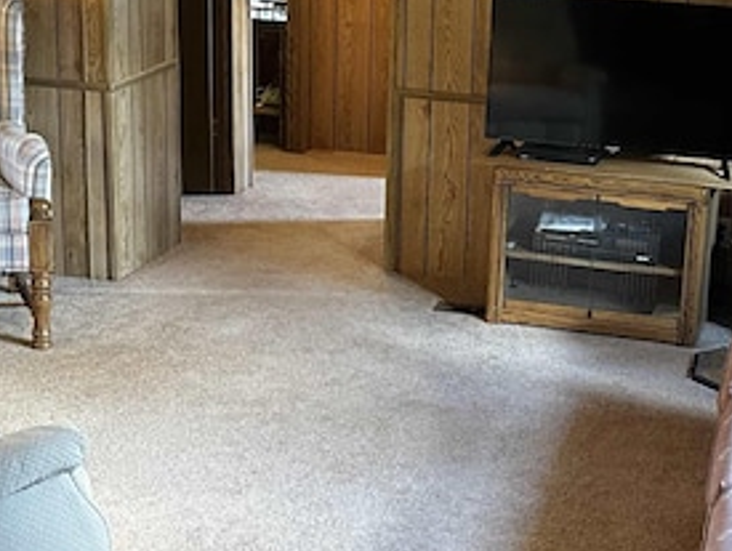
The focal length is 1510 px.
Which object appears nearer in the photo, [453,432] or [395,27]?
[453,432]

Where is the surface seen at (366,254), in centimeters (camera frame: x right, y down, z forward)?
(0, -8, 595)

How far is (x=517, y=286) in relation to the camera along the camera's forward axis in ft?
17.1

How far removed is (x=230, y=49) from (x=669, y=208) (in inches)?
99.8

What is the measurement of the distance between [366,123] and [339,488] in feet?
13.1

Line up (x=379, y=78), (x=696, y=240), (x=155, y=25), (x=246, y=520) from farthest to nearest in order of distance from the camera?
(x=379, y=78) > (x=155, y=25) > (x=696, y=240) > (x=246, y=520)

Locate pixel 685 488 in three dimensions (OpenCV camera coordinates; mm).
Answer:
(835, 559, 3896)

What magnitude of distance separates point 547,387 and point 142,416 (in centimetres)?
121

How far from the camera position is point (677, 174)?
491cm

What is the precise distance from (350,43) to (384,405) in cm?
345

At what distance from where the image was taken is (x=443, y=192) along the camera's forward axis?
553cm

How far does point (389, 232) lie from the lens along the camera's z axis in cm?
567

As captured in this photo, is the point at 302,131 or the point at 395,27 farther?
the point at 302,131

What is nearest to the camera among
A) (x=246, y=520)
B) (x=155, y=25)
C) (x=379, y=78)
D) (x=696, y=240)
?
(x=246, y=520)

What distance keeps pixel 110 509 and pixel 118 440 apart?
0.42 m

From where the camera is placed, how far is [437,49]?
5381mm

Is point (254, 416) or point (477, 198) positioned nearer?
point (254, 416)

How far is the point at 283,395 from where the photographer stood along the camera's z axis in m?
4.50

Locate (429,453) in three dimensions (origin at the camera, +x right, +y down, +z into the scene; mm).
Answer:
(175, 484, 4106)

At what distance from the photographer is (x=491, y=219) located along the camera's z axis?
17.2ft

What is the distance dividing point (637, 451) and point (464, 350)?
36.5 inches

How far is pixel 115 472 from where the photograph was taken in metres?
3.98

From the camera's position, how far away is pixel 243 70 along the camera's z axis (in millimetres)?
6775
